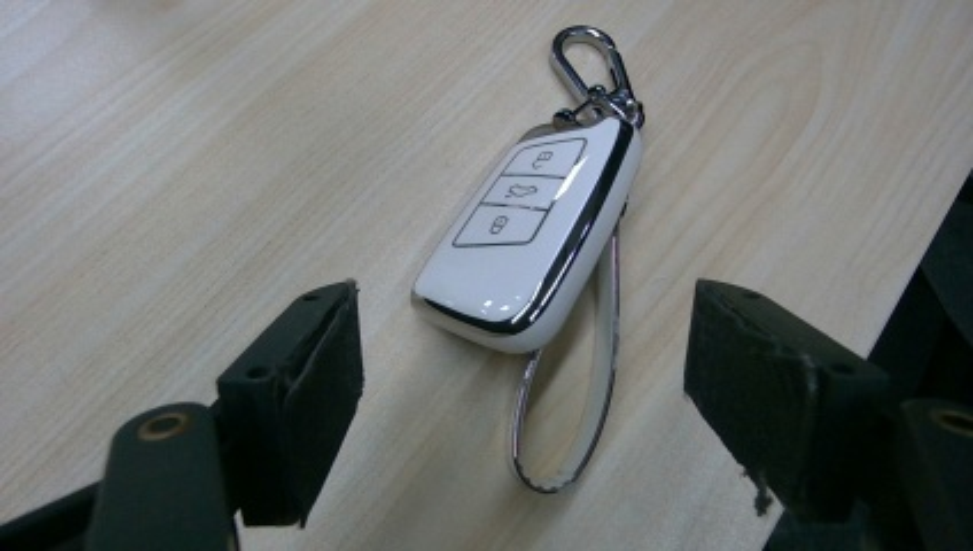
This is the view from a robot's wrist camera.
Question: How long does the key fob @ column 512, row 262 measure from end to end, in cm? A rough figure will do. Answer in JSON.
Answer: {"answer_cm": 6}

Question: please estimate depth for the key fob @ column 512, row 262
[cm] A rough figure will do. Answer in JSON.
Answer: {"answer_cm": 12}

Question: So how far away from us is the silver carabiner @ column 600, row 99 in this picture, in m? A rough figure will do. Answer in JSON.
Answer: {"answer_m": 0.15}

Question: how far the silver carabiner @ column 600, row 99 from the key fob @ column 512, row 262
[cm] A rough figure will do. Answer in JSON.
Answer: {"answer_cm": 7}

